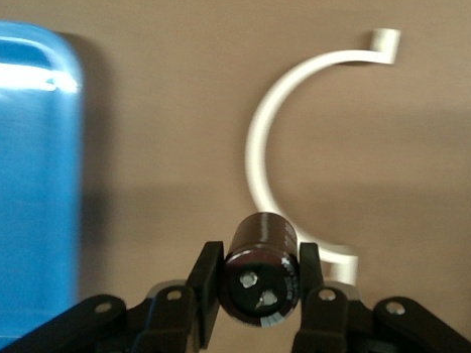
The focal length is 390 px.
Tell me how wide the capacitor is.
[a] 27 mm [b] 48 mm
[a] 27 mm
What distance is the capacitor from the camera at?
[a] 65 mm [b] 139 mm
[b] 139 mm
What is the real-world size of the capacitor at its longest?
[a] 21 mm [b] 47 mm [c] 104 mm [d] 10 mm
[b] 47 mm
